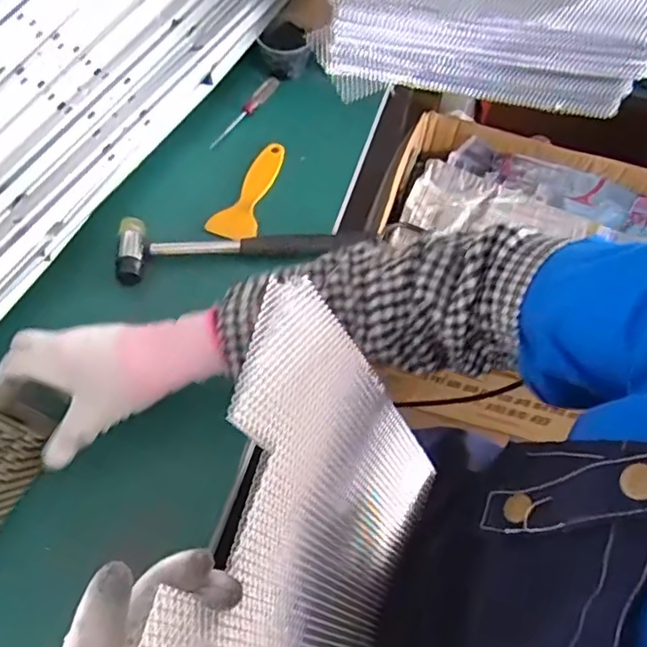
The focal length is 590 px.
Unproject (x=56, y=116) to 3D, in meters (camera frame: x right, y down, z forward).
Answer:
(-0.239, -0.185, 0.530)

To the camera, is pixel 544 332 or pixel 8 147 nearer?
pixel 544 332

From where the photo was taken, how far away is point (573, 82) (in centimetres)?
64.8

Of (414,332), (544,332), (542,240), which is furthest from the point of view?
(414,332)

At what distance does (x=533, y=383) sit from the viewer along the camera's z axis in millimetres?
372

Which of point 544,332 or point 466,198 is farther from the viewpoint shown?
point 466,198

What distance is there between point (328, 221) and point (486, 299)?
16.71 inches

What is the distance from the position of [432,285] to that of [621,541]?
0.201 meters

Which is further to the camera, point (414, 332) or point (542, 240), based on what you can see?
point (414, 332)

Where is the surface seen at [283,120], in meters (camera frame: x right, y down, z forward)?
(-0.046, -0.233, 0.681)

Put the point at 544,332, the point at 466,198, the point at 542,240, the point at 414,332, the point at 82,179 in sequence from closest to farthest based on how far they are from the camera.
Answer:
the point at 544,332 → the point at 542,240 → the point at 414,332 → the point at 82,179 → the point at 466,198

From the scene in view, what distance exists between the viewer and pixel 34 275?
0.526 m

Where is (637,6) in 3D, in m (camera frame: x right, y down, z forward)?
(0.307, -0.310, 0.578)

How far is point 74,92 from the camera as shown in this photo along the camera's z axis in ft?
1.813

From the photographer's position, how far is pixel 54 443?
1.412 feet

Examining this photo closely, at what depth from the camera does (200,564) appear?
26.7cm

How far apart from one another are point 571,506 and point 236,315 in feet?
0.793

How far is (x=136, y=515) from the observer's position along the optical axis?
48.5 centimetres

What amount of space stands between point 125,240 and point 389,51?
1.159ft

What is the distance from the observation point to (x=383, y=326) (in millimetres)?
411

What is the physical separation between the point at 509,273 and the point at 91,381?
30.2cm

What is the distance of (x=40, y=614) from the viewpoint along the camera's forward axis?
45.4 centimetres

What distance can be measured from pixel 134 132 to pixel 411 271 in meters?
0.298
